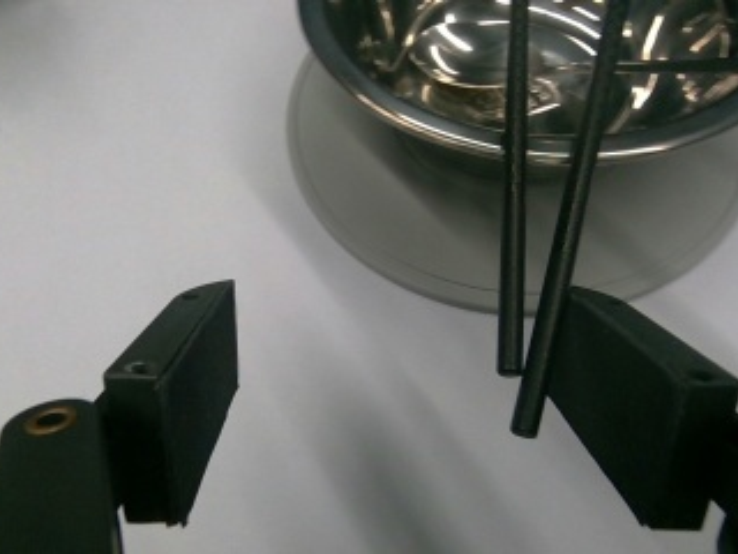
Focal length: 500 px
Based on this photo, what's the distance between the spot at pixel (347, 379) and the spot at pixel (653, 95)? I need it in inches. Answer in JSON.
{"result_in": 4.9}
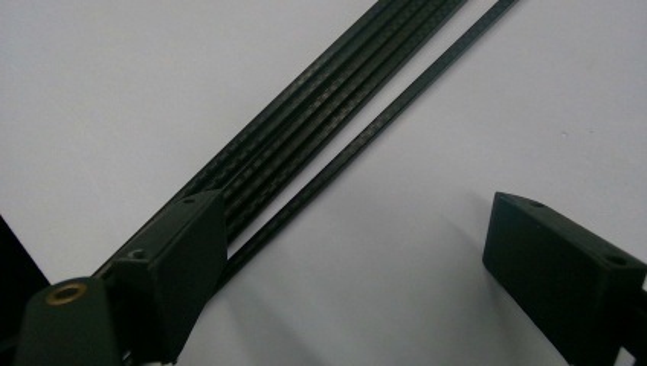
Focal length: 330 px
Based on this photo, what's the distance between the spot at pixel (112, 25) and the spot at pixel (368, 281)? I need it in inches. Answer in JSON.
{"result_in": 6.5}
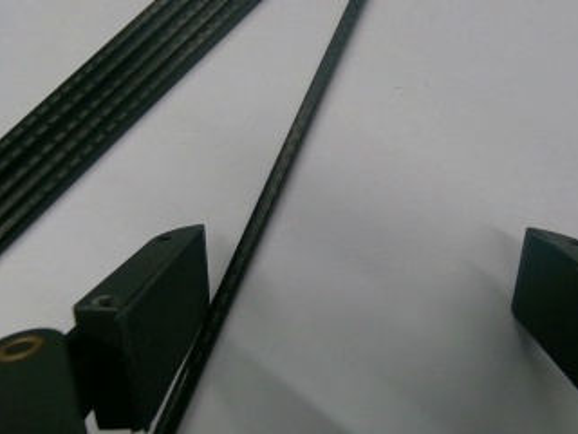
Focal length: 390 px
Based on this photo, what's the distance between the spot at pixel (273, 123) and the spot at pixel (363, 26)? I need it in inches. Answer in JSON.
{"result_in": 2.1}
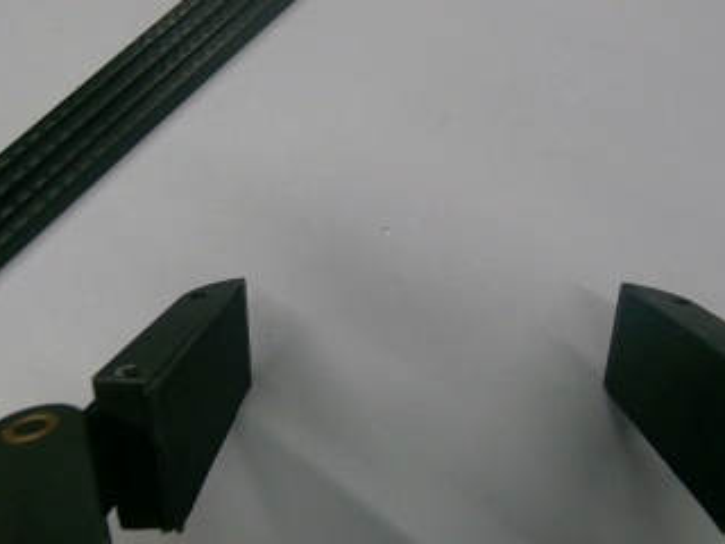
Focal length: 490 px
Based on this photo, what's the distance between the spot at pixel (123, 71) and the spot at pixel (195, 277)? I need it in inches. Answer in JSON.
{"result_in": 2.7}
